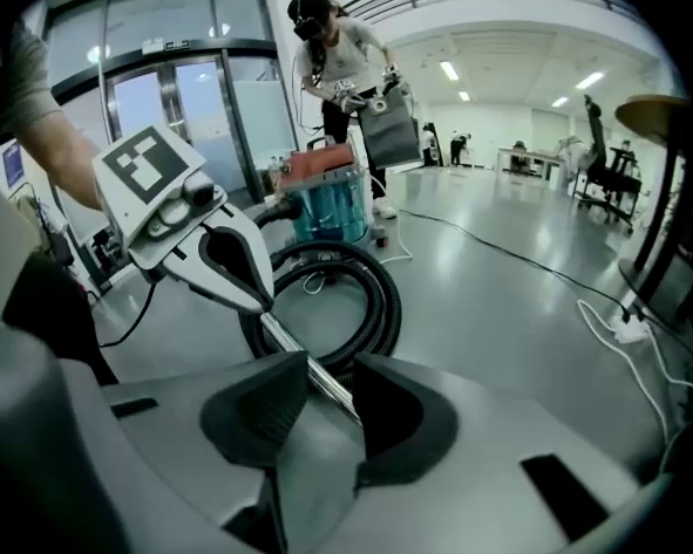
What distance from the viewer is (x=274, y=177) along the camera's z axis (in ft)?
7.601

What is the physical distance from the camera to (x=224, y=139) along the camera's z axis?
171.4cm

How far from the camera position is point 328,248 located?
1.921ft

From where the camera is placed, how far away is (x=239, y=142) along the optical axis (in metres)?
1.872

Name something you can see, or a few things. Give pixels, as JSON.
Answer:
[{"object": "metal tube", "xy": [284, 334]}]

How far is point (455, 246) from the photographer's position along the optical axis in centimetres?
71.4

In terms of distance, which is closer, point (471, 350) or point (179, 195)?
point (179, 195)

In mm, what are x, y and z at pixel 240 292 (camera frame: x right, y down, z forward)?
(-92, 14, 139)

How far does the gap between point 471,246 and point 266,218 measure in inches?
32.98

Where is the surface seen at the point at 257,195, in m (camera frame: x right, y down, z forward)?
(-1.375, -1.280, 2.387)

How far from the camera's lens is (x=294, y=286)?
66.6 centimetres

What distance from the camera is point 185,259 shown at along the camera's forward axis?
0.112 metres

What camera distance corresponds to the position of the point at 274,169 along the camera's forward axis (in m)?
2.210

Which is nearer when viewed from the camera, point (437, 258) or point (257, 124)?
point (437, 258)

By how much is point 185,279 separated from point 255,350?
34.3 cm

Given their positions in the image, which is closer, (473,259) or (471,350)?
(471,350)

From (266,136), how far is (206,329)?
3016 mm

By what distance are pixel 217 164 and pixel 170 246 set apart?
278.6cm
